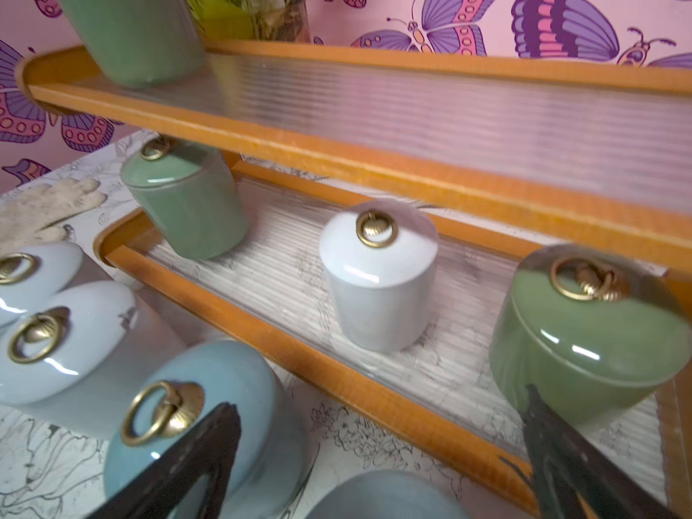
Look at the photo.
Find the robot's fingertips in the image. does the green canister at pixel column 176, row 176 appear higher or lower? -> higher
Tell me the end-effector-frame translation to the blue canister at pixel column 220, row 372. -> left by 7.9 centimeters, down by 2.7 centimeters, forward by 4.2 centimeters
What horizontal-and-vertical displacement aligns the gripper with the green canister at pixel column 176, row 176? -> left by 16.5 centimeters, up by 3.2 centimeters
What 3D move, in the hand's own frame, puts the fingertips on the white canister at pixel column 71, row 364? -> left by 16.5 centimeters, down by 3.3 centimeters, forward by 5.2 centimeters
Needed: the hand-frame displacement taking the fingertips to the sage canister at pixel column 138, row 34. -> left by 16.4 centimeters, up by 12.2 centimeters, forward by 17.6 centimeters
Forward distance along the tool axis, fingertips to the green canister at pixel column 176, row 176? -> ~17.5 centimeters
